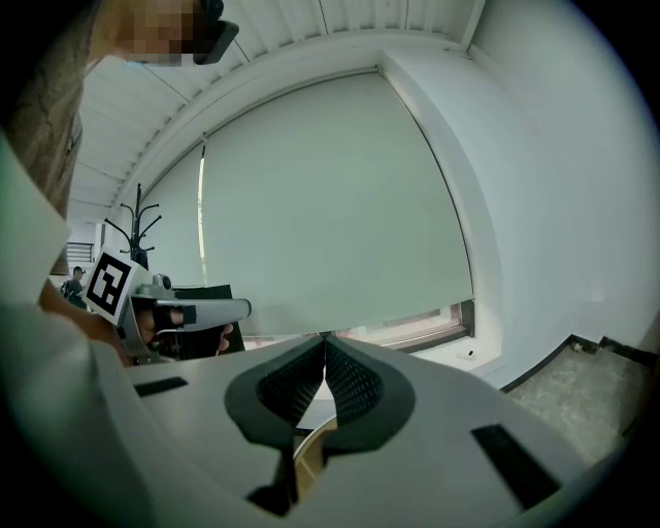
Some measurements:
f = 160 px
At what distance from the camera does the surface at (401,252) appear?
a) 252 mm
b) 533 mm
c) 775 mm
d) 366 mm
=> c)
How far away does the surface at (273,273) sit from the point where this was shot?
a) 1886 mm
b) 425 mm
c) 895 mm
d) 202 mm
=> c)
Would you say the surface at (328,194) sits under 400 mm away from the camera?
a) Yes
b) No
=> b)
